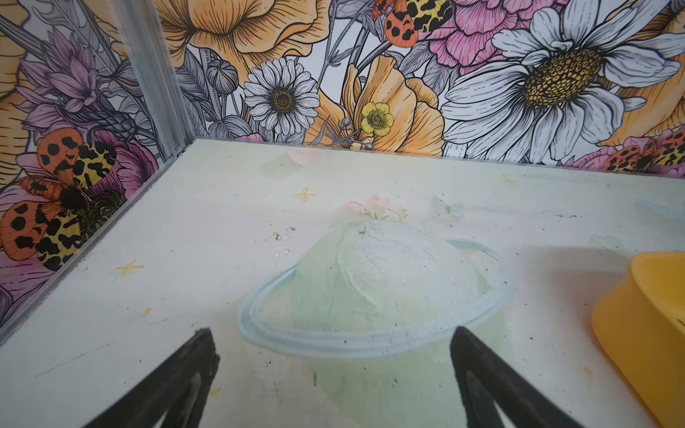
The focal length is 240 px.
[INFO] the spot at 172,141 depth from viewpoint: 431 millimeters
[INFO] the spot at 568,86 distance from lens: 388 millimeters
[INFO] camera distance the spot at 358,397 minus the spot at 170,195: -142 millimeters
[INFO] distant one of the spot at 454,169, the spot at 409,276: The spot at 454,169
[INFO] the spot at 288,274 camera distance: 240 millimeters
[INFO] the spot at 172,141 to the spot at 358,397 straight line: 467 millimeters
